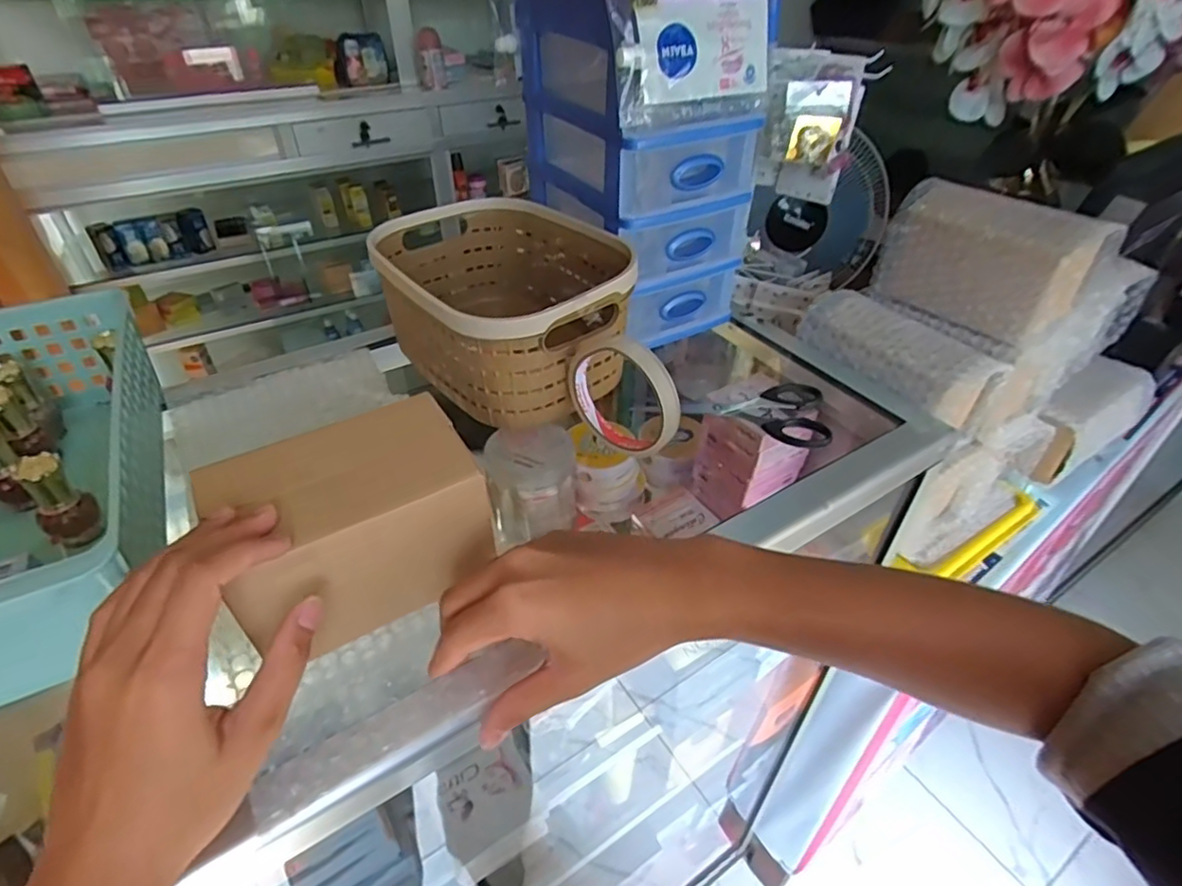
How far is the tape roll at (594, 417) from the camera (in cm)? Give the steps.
Endpoints: (625, 334), (625, 452)
True size ≈ 8.3 cm
Size in the image = 452 − 334 = 118 px
Focal length ≈ 620 px
Depth = focal length × true size ÷ size in the image = 620 × 8.3 ÷ 118 = 43.6 cm
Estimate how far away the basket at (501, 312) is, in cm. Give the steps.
Endpoints: (370, 262), (637, 264)
True size ≈ 22.1 cm
Size in the image = √((637 − 370)² + (264 − 262)²) = 267 px
Depth = focal length × true size ÷ size in the image = 620 × 22.1 ÷ 267 = 51.3 cm
